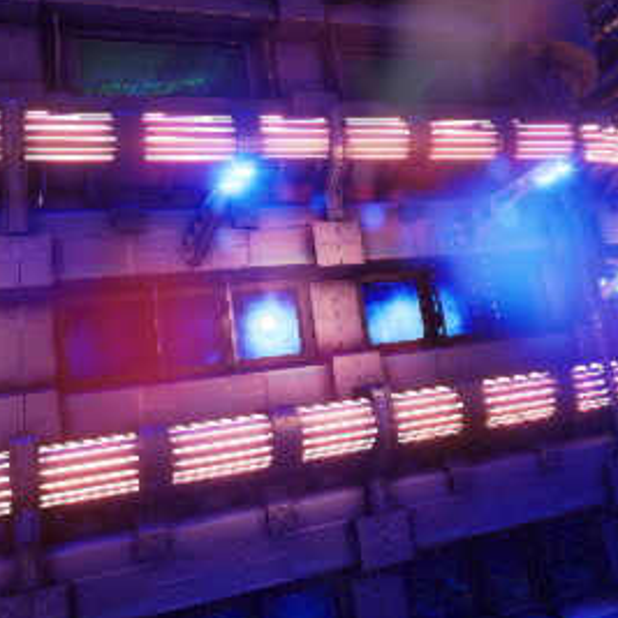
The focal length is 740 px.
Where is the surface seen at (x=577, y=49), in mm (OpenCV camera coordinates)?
(6190, -6000, 16088)

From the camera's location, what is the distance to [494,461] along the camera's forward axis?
13.0 meters

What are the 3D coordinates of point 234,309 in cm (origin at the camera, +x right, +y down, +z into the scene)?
(-122, -9, 1266)

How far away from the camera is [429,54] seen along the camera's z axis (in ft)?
48.8

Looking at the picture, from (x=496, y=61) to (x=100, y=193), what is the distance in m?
8.91

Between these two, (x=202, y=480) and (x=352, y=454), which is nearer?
(x=202, y=480)

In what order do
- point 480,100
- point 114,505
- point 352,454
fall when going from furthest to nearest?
1. point 480,100
2. point 352,454
3. point 114,505

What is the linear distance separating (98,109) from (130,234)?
2137 millimetres

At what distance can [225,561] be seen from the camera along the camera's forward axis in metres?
11.2

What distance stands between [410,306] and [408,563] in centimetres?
431

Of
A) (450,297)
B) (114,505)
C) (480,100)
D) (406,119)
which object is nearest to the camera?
(114,505)

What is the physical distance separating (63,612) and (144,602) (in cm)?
104

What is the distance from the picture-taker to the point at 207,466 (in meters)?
10.6

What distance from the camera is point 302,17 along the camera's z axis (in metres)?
13.2

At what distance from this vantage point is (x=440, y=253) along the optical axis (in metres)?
13.4

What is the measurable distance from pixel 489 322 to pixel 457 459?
2.71 m

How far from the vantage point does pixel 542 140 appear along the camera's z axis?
44.9ft

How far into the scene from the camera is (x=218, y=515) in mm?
11360

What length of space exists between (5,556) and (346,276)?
21.3 ft

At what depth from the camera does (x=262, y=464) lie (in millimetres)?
10956

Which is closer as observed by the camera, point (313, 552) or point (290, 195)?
point (313, 552)

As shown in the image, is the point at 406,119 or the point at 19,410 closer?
the point at 19,410

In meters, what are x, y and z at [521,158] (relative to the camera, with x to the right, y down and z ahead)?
(4.10, -2.94, 13.76)
